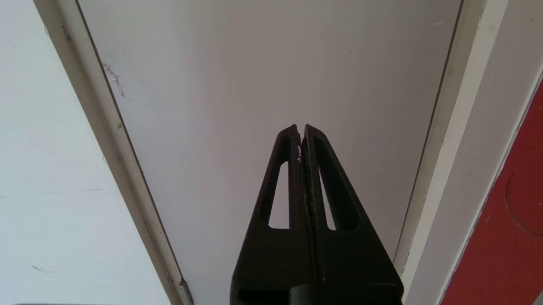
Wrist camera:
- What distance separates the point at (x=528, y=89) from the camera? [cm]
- Around 48.0cm.
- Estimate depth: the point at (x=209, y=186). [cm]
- Approximately 62.3cm.
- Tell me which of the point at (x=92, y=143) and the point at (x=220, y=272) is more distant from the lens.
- The point at (x=220, y=272).
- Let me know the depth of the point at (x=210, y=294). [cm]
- About 83.9cm from the camera.
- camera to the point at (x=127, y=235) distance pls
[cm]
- That's 65.4cm.
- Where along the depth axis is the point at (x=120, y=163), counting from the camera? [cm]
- Looks like 57.9cm.
